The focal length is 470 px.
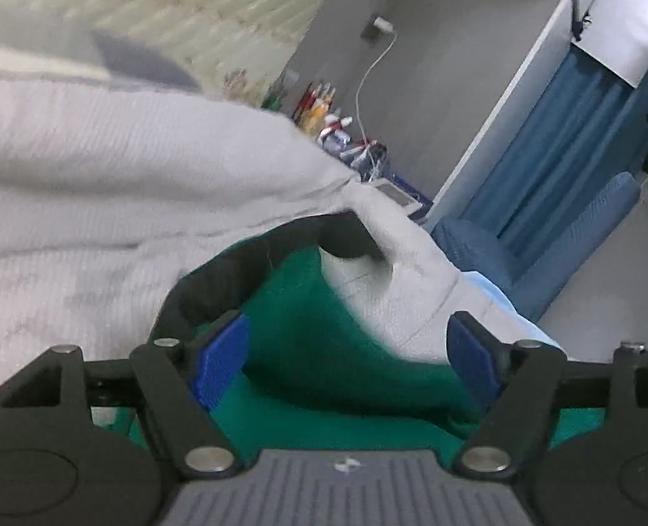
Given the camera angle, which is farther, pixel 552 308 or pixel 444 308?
pixel 552 308

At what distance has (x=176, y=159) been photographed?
0.416 meters

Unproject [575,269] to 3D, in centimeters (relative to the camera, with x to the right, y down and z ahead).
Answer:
(88.3, 4.1, 148.0)

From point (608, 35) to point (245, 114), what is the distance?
6.116 feet

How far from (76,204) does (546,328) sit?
226.3cm

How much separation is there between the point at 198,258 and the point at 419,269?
0.339 m

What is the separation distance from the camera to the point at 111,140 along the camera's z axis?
350 mm

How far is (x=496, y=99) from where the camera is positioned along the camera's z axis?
1.240 metres

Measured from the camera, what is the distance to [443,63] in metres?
1.284

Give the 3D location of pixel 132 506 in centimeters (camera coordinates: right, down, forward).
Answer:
(-2.6, 3.3, 5.3)

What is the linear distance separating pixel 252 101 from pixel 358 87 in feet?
1.604

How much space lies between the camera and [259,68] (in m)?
0.985

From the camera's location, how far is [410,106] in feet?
4.467

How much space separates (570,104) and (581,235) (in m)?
0.861

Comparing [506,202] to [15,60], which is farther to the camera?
[506,202]

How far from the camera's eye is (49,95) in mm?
317

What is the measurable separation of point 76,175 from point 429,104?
47.53 inches

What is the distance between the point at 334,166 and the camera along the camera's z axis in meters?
0.694

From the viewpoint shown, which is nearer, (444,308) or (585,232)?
(444,308)

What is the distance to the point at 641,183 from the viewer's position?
1600 millimetres

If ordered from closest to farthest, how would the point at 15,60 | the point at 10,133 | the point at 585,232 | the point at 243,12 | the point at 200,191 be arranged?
1. the point at 10,133
2. the point at 15,60
3. the point at 200,191
4. the point at 243,12
5. the point at 585,232

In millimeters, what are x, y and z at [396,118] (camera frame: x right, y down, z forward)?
(225, -450, 1392)

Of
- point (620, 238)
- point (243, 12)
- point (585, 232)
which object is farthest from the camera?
point (620, 238)
